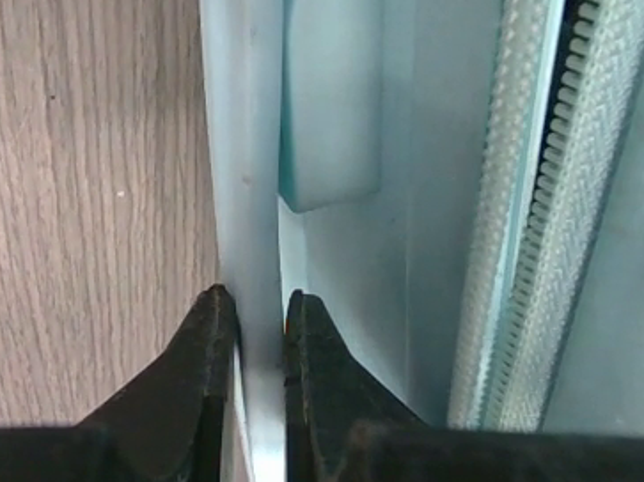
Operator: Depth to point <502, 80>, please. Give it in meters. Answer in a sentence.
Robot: The range from the camera to point <502, 80> is 0.106 m.
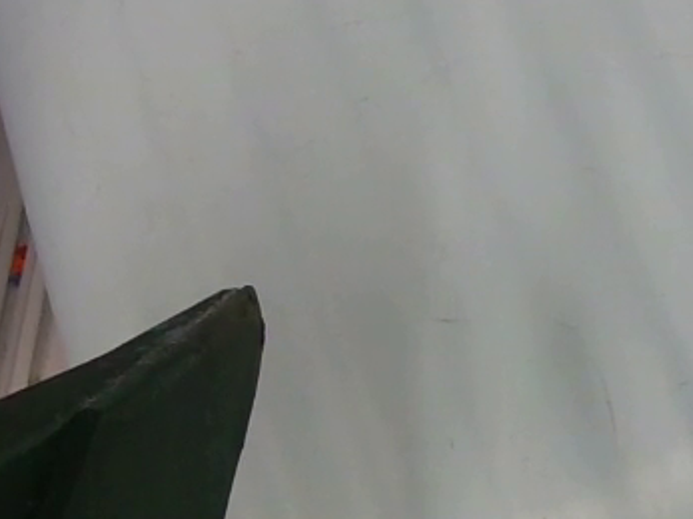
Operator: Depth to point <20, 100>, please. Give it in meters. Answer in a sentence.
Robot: The range from the camera to point <20, 100> is 0.298 m.
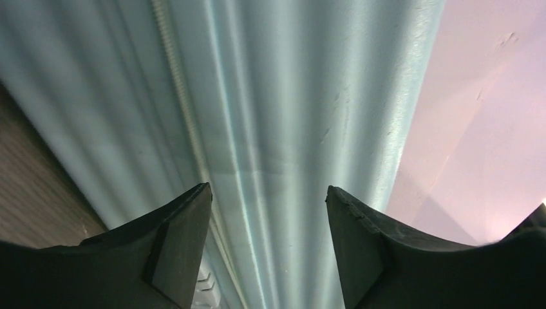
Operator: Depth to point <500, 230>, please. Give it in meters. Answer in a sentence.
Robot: The range from the camera to point <500, 230> is 1.016 m.
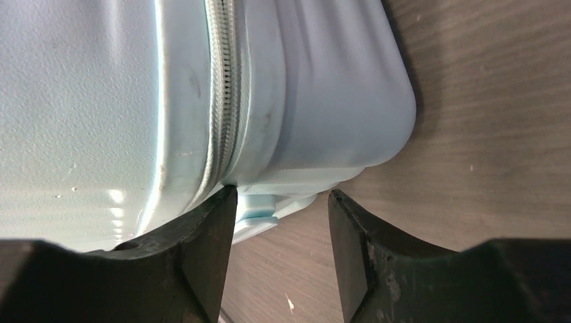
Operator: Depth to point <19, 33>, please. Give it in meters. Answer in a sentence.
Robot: The range from the camera to point <19, 33> is 0.092 m.
